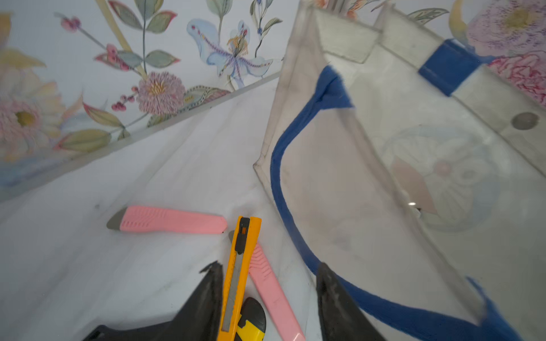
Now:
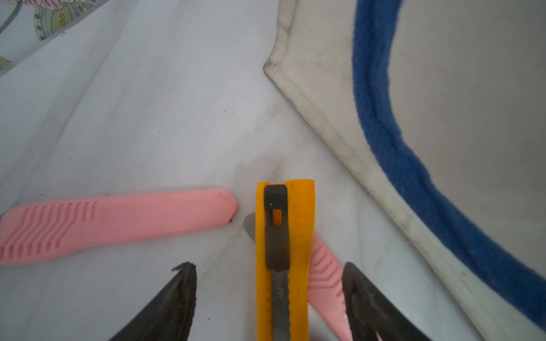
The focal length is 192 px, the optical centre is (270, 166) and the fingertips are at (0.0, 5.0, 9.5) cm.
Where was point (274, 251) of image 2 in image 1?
[239, 244]
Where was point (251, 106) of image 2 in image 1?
[243, 182]
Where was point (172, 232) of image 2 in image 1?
[196, 232]
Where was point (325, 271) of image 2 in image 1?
[259, 261]
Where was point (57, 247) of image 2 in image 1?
[147, 226]
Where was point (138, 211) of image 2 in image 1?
[183, 218]
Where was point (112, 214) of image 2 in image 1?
[171, 217]
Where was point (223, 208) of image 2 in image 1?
[220, 225]
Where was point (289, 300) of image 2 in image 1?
[240, 269]
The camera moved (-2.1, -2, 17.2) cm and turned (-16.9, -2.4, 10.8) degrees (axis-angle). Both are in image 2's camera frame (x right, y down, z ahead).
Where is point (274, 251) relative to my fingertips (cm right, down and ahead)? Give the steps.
In image 1: (239, 244)
Lens distortion: small, but non-square pixels can throw off triangulation
Estimated depth ≈ 10.4 cm
Right of the camera ≈ 0.2 cm
Down from the camera ≈ 4.3 cm
Offset = (right, down, depth) - fingertips = (0.2, 4.3, 10.4) - (0.0, 5.0, 9.5) = (0.2, -0.7, 0.9) cm
Between the fingers? maybe
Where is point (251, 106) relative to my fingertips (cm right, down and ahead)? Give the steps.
In image 1: (243, 182)
Lens distortion: small, but non-square pixels can throw off triangulation
Estimated depth ≈ 15.8 cm
Right of the camera ≈ -1.6 cm
Down from the camera ≈ -4.6 cm
Offset = (right, down, depth) - fingertips = (-1.6, -4.6, 15.8) - (0.0, 5.0, 9.5) = (-1.6, -9.6, 6.3) cm
Between the fingers? no
